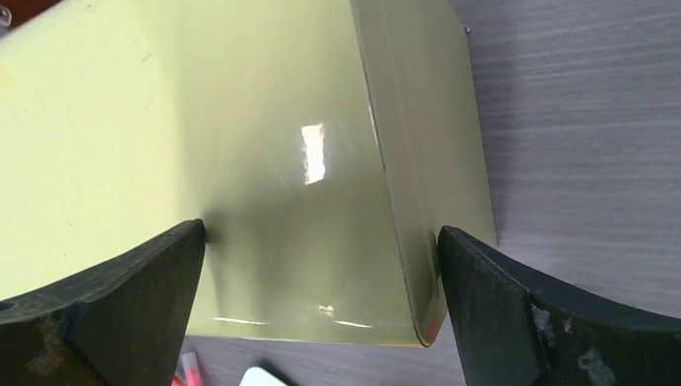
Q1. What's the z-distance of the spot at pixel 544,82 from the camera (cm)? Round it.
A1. 27 cm

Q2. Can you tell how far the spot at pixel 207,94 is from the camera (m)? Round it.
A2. 0.14 m

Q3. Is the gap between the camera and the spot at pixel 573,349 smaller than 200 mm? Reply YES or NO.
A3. YES

